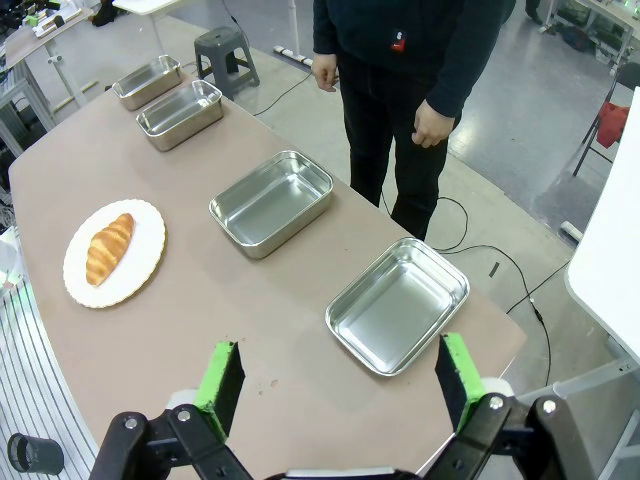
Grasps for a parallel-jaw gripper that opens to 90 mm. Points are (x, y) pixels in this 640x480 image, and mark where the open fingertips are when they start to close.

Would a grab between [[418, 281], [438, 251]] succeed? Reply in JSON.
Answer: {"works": true}

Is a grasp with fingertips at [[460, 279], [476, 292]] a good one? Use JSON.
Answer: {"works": false, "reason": "finger_hits_object"}

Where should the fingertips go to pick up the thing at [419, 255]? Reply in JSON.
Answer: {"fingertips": [[371, 251], [384, 291]]}

